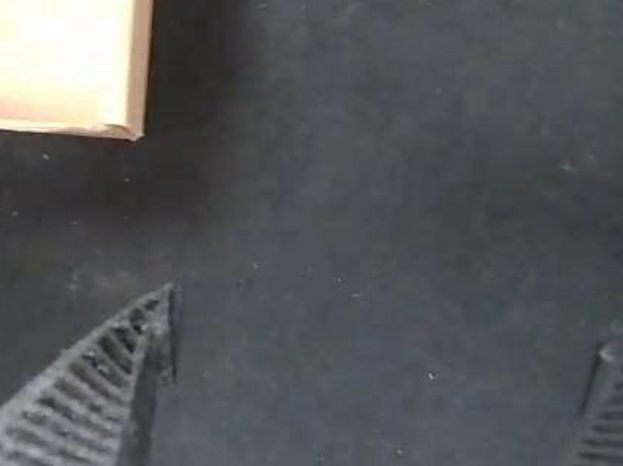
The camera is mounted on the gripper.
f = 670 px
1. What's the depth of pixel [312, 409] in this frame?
Depth: 24.6 centimetres.
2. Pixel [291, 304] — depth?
Estimated at 24.3 centimetres.
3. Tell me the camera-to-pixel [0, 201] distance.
22.8 centimetres.
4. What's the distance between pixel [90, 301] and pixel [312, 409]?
Somewhere around 8.9 centimetres.
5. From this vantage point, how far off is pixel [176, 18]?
Approximately 23.2 centimetres.
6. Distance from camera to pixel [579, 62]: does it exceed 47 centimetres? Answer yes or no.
No
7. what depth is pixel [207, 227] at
It's about 23.7 centimetres away.
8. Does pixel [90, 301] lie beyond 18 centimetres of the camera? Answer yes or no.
Yes
